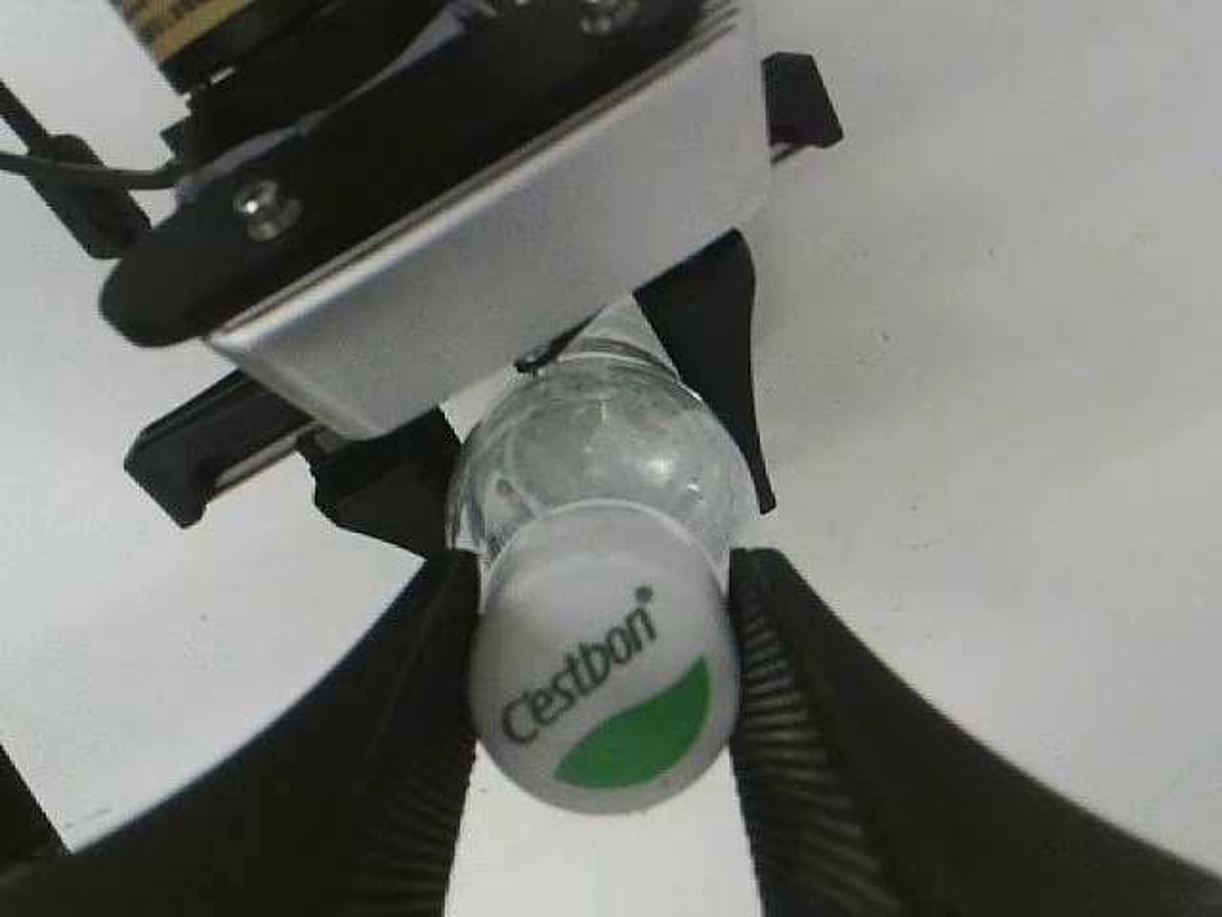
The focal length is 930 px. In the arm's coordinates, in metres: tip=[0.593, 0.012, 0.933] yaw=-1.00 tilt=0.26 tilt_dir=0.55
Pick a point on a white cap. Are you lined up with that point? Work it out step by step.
White cap: at (596, 692)
Where the gripper would land: (607, 621)
Gap right in the image ≈ -0.002 m
Gap up in the image ≈ 0.001 m
Image right, in the arm's axes = (cos(yaw), sin(yaw)) = (cos(-1.00), sin(-1.00)) = (0.540, -0.841)
Image up, in the arm's axes = (-sin(yaw), cos(yaw)) = (0.841, 0.540)
Move = gap right * image right + gap up * image up = -0.002 * (0.540, -0.841) + 0.001 * (0.841, 0.540) = (0.000, 0.002) m
New position = tip + move = (0.593, 0.012) + (0.000, 0.002) = (0.593, 0.014) m
Length of the move = sqrt(0.000^2 + 0.002^2) = 0.002 m
Lined up (within 0.02 m)? 0.002 < 0.02, so yes
